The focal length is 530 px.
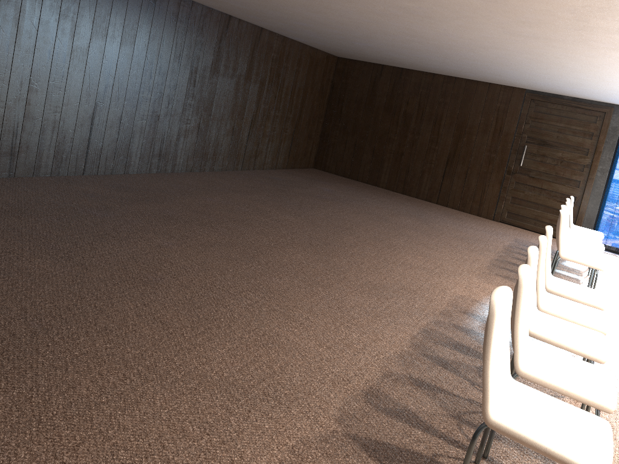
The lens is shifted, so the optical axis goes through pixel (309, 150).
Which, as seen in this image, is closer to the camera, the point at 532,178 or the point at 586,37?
the point at 586,37

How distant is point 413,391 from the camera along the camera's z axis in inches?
120

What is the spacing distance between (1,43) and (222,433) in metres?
4.58

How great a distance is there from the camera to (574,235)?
23.2ft

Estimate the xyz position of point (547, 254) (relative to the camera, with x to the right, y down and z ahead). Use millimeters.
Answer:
(1861, 811, 4134)

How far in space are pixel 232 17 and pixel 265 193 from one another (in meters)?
2.74

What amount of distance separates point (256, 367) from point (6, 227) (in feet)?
8.29

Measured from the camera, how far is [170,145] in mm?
7618

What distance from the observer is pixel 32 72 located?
220 inches

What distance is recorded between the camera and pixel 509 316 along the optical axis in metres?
2.36

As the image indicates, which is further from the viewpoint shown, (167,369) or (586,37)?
(586,37)

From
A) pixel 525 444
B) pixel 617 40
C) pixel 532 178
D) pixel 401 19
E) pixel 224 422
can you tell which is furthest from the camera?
pixel 532 178

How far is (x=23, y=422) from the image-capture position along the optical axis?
214 centimetres

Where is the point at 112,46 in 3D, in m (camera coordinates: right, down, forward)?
(-2.37, -1.25, 6.37)

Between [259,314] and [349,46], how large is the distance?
5974 millimetres

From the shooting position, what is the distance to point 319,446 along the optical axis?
2380 mm

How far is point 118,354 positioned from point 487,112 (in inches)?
332

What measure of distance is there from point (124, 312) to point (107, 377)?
2.35ft

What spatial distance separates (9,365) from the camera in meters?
2.47

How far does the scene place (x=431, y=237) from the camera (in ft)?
23.7

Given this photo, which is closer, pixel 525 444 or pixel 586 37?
pixel 525 444

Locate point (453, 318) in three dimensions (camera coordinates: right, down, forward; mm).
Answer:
(1175, 1375, 4337)

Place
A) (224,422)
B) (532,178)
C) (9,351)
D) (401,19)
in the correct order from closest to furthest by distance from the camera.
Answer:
(224,422) < (9,351) < (401,19) < (532,178)
